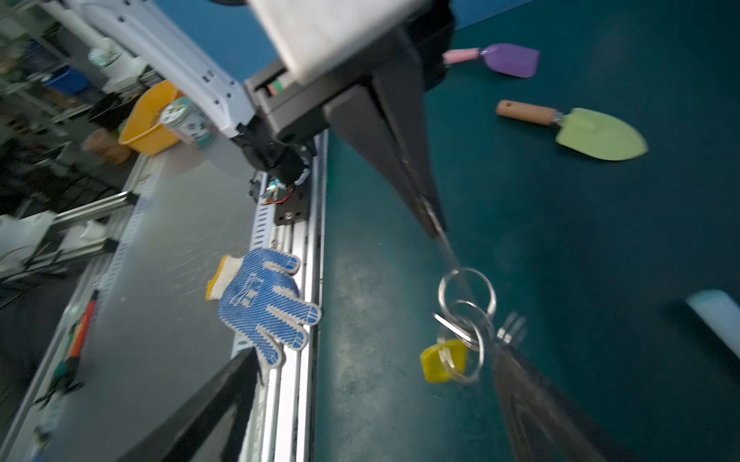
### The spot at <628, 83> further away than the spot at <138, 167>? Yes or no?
no

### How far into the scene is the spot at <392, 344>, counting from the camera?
0.33 meters

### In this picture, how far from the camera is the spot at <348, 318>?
0.36 meters

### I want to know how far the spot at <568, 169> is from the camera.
0.35 meters

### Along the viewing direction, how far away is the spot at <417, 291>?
0.35 meters

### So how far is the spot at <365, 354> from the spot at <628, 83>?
0.52 meters

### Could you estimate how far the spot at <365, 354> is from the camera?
0.33 meters

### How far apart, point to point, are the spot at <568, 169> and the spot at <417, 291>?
0.26 meters

